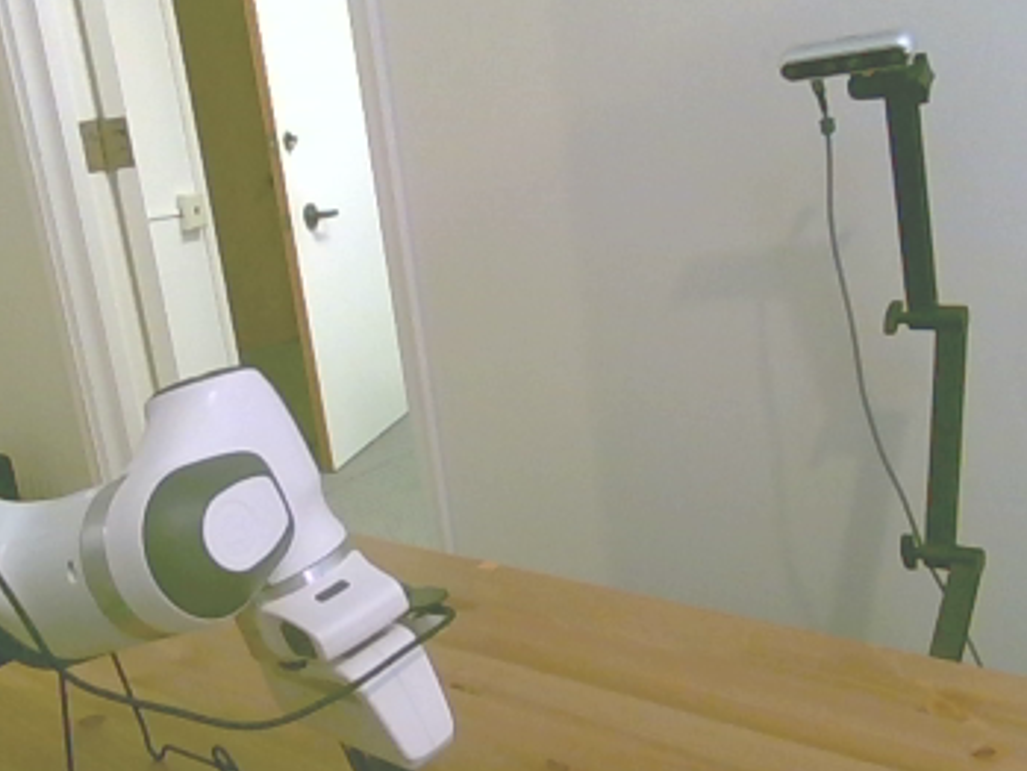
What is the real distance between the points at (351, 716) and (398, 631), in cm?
7.2
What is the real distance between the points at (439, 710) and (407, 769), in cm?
9.8
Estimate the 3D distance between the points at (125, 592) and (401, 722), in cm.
17.4
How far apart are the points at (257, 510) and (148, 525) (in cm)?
6.5
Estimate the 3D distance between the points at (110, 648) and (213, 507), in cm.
11.2
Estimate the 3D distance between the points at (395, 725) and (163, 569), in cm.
16.5
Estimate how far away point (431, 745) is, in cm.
67.2
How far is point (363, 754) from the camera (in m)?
0.751
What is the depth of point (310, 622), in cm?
67.4
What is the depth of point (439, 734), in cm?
67.5
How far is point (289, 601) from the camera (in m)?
0.697
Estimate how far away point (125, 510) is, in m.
0.615
